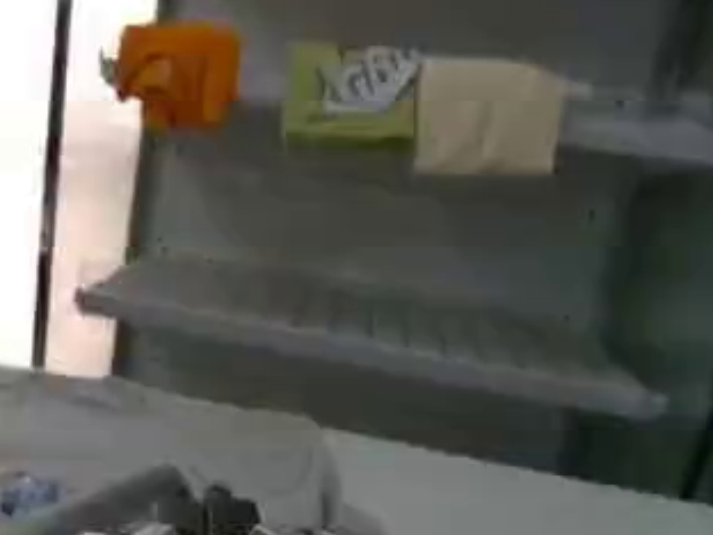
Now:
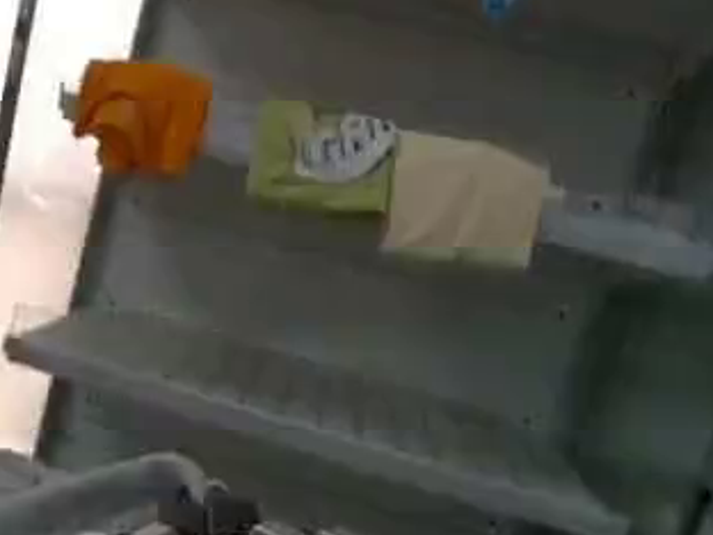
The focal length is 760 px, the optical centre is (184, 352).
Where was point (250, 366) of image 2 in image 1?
[300, 295]
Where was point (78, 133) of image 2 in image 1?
[122, 97]
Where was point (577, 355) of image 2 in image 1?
[611, 250]
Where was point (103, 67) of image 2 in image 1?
[139, 31]
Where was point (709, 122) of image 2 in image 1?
out of view
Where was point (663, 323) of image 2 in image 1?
[689, 210]
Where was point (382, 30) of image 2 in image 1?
out of view
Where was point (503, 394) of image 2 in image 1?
[543, 295]
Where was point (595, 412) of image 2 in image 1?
[631, 302]
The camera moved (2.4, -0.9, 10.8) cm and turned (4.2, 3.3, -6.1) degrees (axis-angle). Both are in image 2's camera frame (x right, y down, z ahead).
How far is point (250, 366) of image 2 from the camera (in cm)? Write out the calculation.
Same point in image 1: (300, 295)
Lens distortion: small
With the camera's turn undone = (300, 295) rotated by (-4.2, -3.3, 6.1) degrees = (258, 361)
Shift in x = 258 − 250 = 8 px, too small to triangulate
Depth by eye ≈ 126.0 cm
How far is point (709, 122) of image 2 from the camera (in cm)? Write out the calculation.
Same point in image 1: out of view, so can't triangulate
Depth by eye ≈ 106.9 cm
